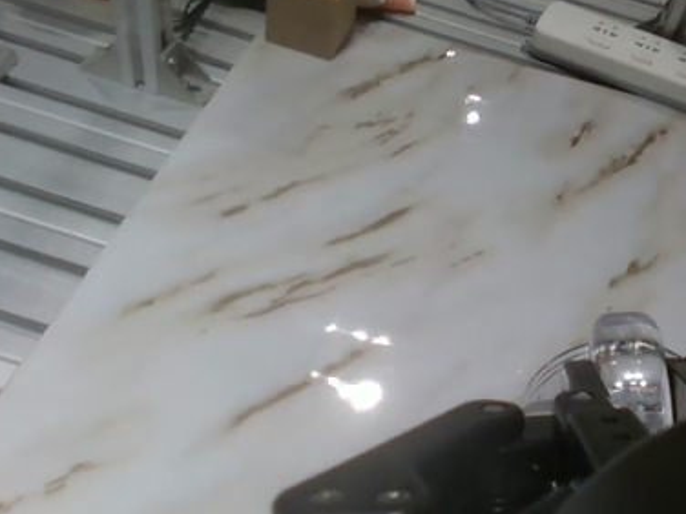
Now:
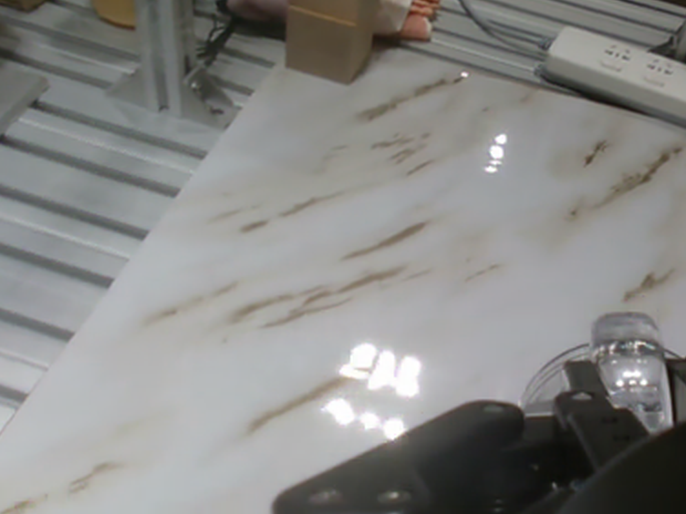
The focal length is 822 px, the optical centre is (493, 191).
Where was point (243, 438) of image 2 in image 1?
[226, 433]
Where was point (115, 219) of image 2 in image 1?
[90, 204]
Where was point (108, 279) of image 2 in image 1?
[83, 268]
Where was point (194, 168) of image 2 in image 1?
[171, 149]
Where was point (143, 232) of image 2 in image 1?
[119, 217]
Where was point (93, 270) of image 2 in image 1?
[67, 258]
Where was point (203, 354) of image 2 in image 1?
[184, 345]
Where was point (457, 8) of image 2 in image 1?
out of view
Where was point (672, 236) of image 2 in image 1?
[657, 221]
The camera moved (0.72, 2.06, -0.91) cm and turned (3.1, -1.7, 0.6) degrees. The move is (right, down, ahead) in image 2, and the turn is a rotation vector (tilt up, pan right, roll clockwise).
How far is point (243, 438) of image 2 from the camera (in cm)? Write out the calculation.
Same point in image 1: (226, 433)
Lens distortion: small
Corrected for the turn = (226, 433) rotated by (-3.1, 1.7, -0.6) degrees = (251, 482)
Shift in y = 482 - 438 = 44 px
Pixels from centre = 482 - 191 = 291 px
Depth = (focal length · move down - pixels from centre · move ahead) / shift = (822 · 2.06 - 291 · (-0.91)) / 44 = (1693.32 - (-264.81)) / 44 = 1958.13 / 44 = 44.5 cm
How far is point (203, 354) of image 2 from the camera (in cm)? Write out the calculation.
Same point in image 1: (184, 345)
Lens distortion: small
Corrected for the turn = (184, 345) rotated by (-3.1, 1.7, -0.6) degrees = (210, 393)
Shift in y = 393 - 354 = 39 px
Pixels from centre = 393 - 191 = 202 px
Depth = (focal length · move down - pixels from centre · move ahead) / shift = (822 · 2.06 - 202 · (-0.91)) / 39 = (1693.32 - (-183.82)) / 39 = 1877.14 / 39 = 48.1 cm
